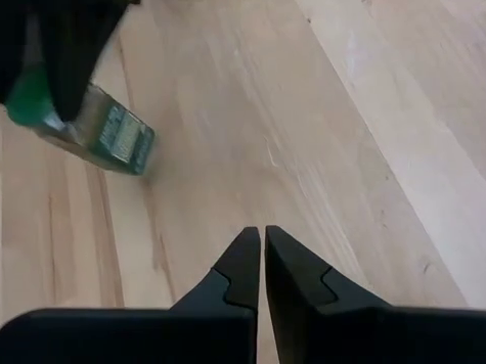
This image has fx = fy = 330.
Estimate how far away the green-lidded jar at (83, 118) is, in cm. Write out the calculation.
Physical size ≈ 4.5 cm
Edge pixels: (68, 150), (99, 88)
Size in the image = √((99 - 68)² + (150 - 88)²) = 69 px
Distance = focal length · physical size / size in the image = 330 · 4.5 / 69 = 21.5 cm
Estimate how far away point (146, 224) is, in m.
0.293
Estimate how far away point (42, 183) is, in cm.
35.6
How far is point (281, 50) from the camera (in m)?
0.300
